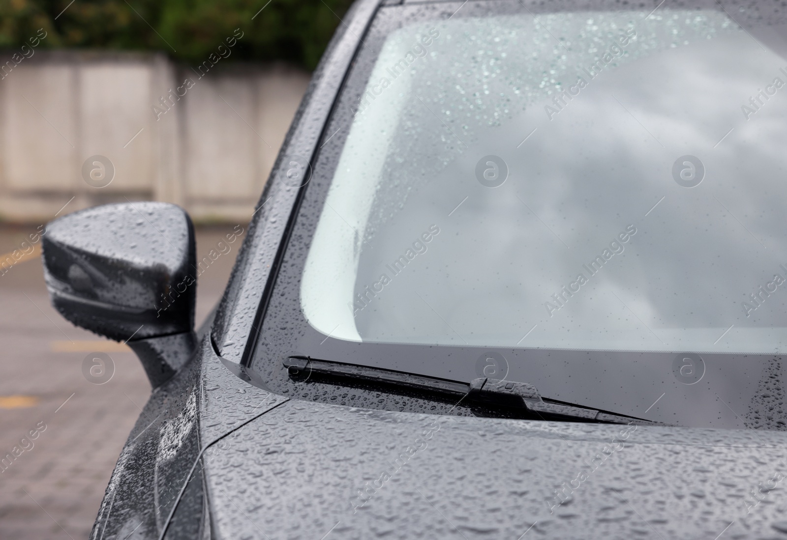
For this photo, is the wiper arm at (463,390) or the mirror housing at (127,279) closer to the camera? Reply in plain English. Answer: Between the wiper arm at (463,390) and the mirror housing at (127,279), the one closer to the camera is the wiper arm.
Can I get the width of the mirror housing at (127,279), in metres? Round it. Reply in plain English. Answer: For the mirror housing at (127,279), the width is 0.2 m.
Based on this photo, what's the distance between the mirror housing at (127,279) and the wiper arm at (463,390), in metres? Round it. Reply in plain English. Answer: Going straight from the mirror housing at (127,279) to the wiper arm at (463,390) covers 0.6 m.
